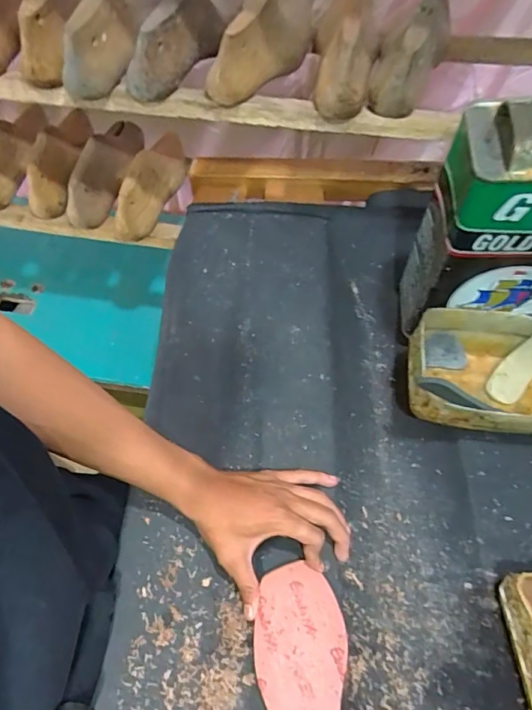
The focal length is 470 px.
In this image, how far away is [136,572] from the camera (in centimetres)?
43.6

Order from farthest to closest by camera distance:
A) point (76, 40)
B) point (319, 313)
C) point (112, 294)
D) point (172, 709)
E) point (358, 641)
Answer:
point (112, 294)
point (319, 313)
point (76, 40)
point (358, 641)
point (172, 709)

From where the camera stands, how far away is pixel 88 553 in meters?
0.359

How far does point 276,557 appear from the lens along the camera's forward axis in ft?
1.484

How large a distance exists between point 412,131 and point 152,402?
1.374ft

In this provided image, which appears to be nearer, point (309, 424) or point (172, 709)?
point (172, 709)

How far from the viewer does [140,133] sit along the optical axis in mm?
842

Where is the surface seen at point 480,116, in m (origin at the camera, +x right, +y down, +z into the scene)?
(0.187, -0.208, 0.451)

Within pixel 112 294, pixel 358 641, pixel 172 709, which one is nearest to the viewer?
pixel 172 709

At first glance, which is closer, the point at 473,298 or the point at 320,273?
the point at 473,298

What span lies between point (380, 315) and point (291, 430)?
22.4 cm

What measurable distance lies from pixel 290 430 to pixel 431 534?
18.4 cm

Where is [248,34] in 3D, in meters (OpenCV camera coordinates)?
(-0.020, -0.323, 0.508)

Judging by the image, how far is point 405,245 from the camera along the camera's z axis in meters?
0.705

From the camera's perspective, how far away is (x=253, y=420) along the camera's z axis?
0.539m

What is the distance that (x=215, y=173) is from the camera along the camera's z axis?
0.751 meters

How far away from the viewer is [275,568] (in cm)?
44.5

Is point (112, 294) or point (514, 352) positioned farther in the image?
point (112, 294)

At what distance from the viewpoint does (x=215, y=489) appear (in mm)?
432

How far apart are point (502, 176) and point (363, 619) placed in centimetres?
41.3

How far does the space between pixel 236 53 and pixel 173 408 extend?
38.9 centimetres

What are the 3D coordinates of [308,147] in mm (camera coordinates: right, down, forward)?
(76, -387, 934)

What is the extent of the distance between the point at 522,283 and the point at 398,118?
220 mm
